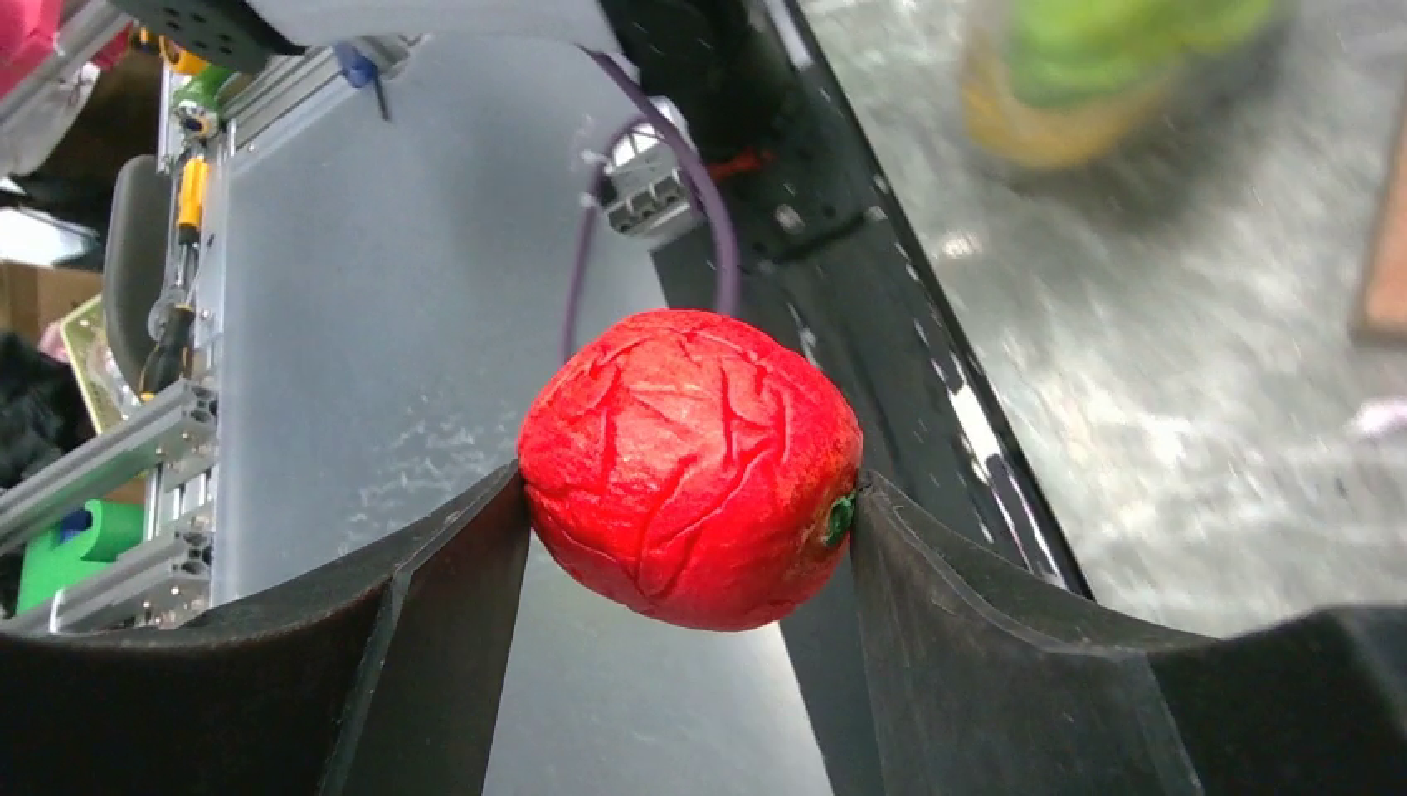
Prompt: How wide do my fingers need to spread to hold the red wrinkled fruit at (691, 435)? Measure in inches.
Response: 2.5 in.

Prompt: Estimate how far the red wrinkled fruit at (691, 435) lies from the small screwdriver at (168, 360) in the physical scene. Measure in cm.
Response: 65.9 cm.

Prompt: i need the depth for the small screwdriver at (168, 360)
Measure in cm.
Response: 59.9 cm.

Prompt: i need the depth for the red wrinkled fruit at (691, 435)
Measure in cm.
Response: 12.5 cm.

